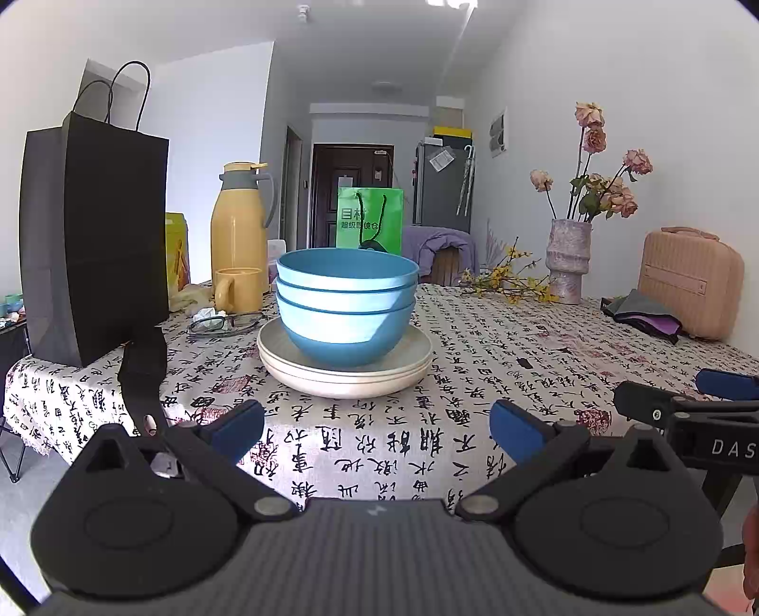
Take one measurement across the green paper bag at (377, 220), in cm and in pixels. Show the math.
Physical size ≈ 16.7 cm
Opposite edges: (337, 219), (402, 222)
Size in pixels = √((402 - 337)² + (222 - 219)²) = 65 px
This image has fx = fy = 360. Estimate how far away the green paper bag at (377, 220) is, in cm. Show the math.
Depth = focal length × physical size / size in pixels = 360 × 16.7 / 65 = 92.5 cm
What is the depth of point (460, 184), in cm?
326.8
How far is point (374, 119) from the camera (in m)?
4.644
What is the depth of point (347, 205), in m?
0.881
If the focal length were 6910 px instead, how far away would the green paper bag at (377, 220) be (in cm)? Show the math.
Depth = focal length × physical size / size in pixels = 6910 × 16.7 / 65 = 1775.3 cm
